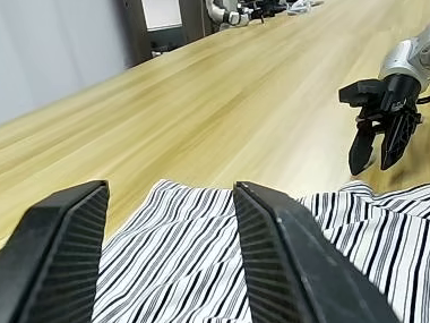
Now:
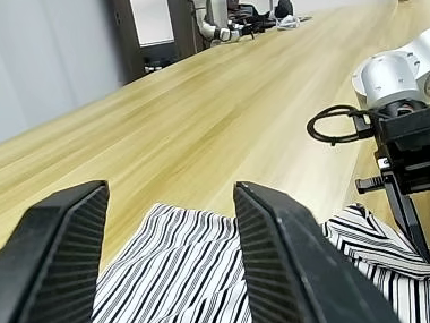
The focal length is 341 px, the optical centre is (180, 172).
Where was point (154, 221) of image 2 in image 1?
[159, 195]
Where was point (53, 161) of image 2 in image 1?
[60, 139]
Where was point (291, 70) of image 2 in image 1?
[300, 55]
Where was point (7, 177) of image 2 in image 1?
[14, 153]
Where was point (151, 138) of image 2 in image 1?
[156, 119]
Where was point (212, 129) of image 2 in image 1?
[218, 111]
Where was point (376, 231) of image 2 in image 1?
moved
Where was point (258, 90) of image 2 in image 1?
[266, 73]
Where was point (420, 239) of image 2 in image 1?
moved
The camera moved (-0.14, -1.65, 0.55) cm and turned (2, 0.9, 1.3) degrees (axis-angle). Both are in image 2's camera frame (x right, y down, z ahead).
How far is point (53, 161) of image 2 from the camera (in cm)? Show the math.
Match in image 1: (60, 139)
Lens distortion: small
Corrected for the turn = (60, 139) rotated by (-2, -0.9, -1.3) degrees = (54, 154)
Disparity in y = 154 - 161 = -7 px, too small to triangulate
Estimated depth ≈ 76.4 cm
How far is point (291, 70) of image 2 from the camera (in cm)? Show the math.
Match in image 1: (300, 55)
Lens distortion: small
Corrected for the turn = (300, 55) rotated by (-2, -0.9, -1.3) degrees = (290, 66)
Disparity in y = 66 - 70 = -4 px, too small to triangulate
Estimated depth ≈ 119.4 cm
